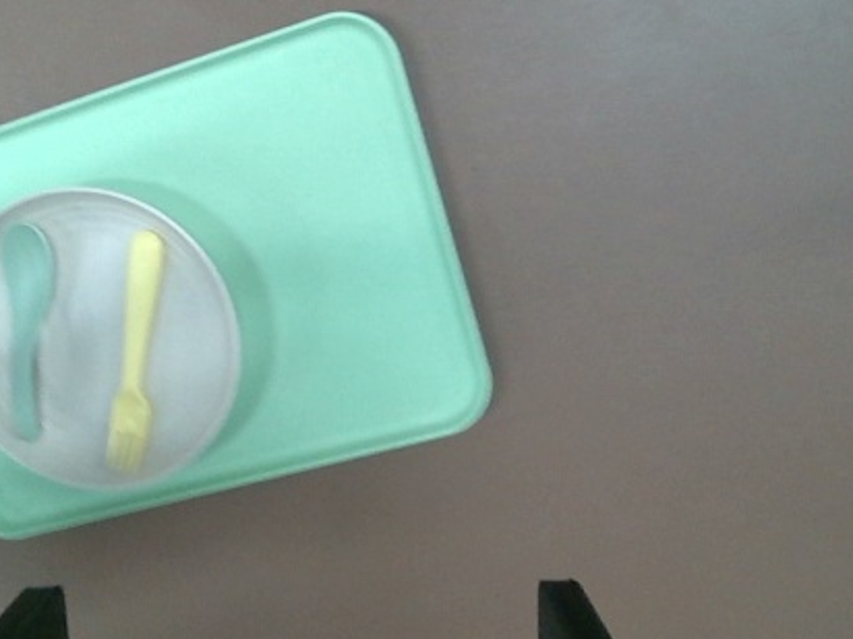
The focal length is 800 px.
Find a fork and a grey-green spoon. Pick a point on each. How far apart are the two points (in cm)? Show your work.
Fork: at (129, 418), depth ≈ 53.1 cm
Grey-green spoon: at (27, 253), depth ≈ 51.5 cm
Gap across the image ≈ 12.5 cm
Depth gap = 53.1 − 51.5 = 1.6 cm
Straight-line distance = √(gap across the image² + depth gap²) = √(12.5² + 1.6²) = 12.6 cm
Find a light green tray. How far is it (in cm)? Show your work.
Pixel: (280, 145)
Edges: (106, 90), (238, 485)
Apparent size = √((238 − 106)² + (485 − 90)²) = 416 px
True size ≈ 26.9 cm
Depth = focal length × true size ÷ apparent size = 800 × 26.9 ÷ 416 = 51.7 cm
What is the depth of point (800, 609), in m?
0.512
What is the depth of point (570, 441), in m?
0.508
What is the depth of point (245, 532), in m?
0.549
